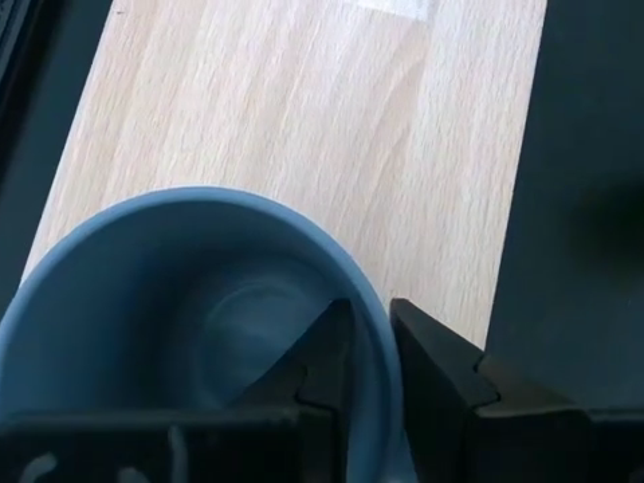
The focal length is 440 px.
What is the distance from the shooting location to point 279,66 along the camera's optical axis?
0.192 meters

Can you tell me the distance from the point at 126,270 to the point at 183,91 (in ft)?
0.351

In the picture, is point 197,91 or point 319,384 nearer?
point 319,384

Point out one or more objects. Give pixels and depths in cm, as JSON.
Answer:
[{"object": "grey-blue mug", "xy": [188, 337], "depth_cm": 14.7}]

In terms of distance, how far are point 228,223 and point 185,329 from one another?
54 mm

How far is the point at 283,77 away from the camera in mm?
191

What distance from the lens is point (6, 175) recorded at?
13.64 inches

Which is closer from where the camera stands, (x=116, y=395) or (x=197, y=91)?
(x=116, y=395)

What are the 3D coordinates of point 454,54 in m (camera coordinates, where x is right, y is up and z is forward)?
(0.058, 0.082, 0.190)

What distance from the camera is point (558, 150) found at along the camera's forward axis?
0.322 metres

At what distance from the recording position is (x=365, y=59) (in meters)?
0.191

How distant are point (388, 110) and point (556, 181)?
0.644 ft

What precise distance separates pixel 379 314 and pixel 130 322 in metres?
0.077

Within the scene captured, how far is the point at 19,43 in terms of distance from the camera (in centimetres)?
34.7

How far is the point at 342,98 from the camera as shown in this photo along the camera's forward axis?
189 millimetres

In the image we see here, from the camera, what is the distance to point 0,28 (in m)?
0.346

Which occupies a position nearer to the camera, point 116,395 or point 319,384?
point 319,384

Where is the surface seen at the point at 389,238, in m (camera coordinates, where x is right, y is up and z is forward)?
(0.028, 0.001, 0.180)
